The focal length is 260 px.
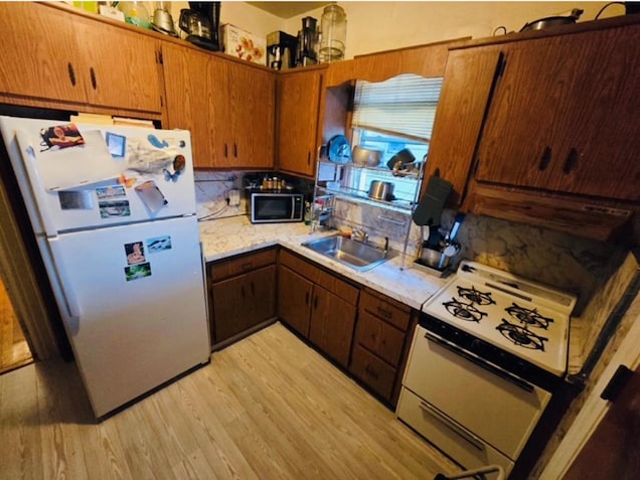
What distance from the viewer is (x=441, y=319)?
4.11 feet

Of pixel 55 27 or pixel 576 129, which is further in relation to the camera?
pixel 55 27

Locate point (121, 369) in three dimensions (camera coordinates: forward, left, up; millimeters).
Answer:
(1475, 1140, -744)

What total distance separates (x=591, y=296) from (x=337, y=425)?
5.12 feet

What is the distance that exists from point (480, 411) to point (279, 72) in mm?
2634

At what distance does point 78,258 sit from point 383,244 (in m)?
1.87

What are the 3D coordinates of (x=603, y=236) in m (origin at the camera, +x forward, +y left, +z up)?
(1.01, -1.12, 0.01)

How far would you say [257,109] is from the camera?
82.8 inches

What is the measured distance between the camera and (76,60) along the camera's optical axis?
1.32 metres

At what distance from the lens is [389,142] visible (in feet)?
6.54

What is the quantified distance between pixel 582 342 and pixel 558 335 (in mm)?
76

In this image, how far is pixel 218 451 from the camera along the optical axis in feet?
4.62

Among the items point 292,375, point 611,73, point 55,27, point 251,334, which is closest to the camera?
point 611,73

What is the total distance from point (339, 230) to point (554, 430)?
175 centimetres

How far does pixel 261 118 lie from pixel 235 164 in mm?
447

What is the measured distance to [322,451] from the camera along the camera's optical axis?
145 centimetres

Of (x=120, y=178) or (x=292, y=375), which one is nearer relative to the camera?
(x=120, y=178)

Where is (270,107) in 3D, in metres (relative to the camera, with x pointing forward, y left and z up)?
(2.18, 0.42, 1.13)

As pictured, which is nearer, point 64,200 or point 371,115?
point 64,200

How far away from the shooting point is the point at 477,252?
1.66 metres

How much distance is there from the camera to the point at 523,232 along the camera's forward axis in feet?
4.84

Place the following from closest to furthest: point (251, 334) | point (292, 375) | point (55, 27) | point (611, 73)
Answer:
point (611, 73)
point (55, 27)
point (292, 375)
point (251, 334)

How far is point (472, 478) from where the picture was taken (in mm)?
1365
